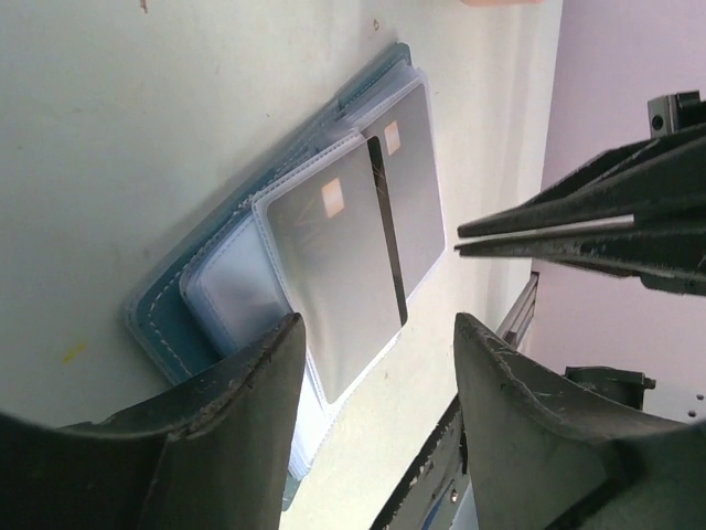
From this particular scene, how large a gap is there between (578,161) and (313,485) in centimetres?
64.6

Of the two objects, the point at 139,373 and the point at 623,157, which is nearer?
the point at 139,373

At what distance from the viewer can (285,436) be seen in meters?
0.12

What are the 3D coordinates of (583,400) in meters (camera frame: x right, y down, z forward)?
(0.039, 0.023, 0.078)

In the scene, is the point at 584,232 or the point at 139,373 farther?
the point at 584,232

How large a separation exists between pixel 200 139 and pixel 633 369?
786mm

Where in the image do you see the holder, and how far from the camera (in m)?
(168, 318), 0.111 m

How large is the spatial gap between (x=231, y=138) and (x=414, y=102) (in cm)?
9.2

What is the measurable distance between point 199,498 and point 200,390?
0.99 inches

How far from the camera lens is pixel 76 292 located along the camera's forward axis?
95 mm

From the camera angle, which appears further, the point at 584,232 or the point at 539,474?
the point at 584,232

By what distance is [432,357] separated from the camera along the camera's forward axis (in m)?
0.32

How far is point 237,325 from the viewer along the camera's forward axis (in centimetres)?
12.4

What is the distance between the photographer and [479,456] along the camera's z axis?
106mm

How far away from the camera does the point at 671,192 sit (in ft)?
0.44

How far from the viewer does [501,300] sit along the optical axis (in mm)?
509

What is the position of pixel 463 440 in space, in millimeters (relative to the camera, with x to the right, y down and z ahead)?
(100, 158, 420)

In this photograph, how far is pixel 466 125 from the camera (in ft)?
0.99
